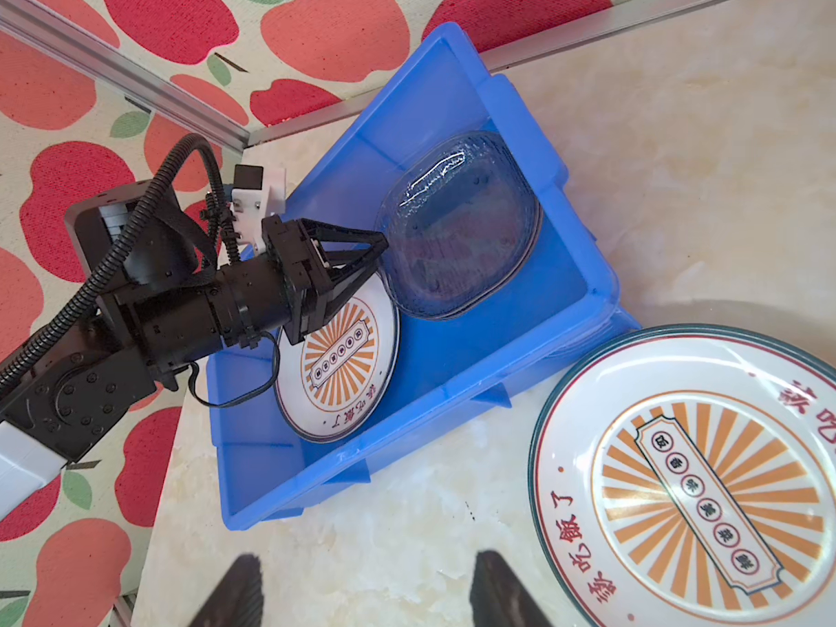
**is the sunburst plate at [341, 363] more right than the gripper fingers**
Nope.

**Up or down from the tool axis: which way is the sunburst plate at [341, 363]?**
down

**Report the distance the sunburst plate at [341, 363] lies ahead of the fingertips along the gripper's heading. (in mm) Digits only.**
332

